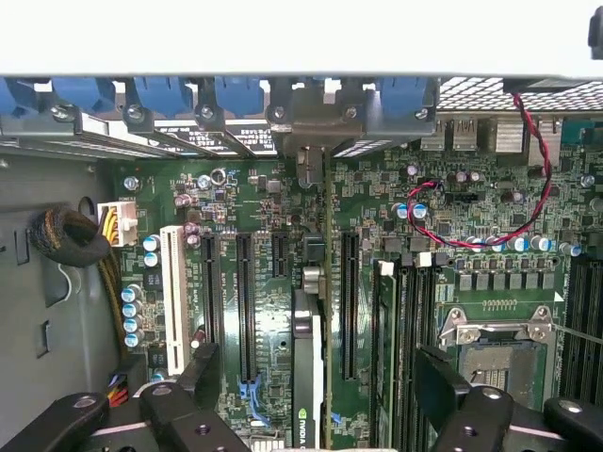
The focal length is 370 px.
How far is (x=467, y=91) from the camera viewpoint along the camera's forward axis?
140mm

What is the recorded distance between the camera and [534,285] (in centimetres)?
22.2

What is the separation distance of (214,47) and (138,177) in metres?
0.17

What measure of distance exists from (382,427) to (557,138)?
0.20 meters

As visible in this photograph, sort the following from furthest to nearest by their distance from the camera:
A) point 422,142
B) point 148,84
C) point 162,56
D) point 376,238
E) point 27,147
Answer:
point 376,238, point 422,142, point 27,147, point 148,84, point 162,56

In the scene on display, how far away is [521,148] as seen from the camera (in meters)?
0.19

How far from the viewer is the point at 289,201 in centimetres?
21.8

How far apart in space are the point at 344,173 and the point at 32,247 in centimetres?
15.7

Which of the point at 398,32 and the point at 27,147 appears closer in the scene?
the point at 398,32

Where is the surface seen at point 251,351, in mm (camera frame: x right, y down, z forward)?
(-30, 74, 225)

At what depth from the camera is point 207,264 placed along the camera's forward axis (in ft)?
0.71

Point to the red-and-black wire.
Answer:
(471, 245)

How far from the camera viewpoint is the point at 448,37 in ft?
0.21

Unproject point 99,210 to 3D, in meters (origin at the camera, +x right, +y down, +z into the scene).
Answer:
(-0.104, -0.010, 0.189)

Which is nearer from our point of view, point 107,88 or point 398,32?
point 398,32

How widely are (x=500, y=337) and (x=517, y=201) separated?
0.09 meters

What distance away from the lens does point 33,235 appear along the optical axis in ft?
0.50

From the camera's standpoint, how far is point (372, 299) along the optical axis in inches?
8.86

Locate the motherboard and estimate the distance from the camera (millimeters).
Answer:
[274,312], 225 millimeters

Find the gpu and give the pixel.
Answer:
(303,378)
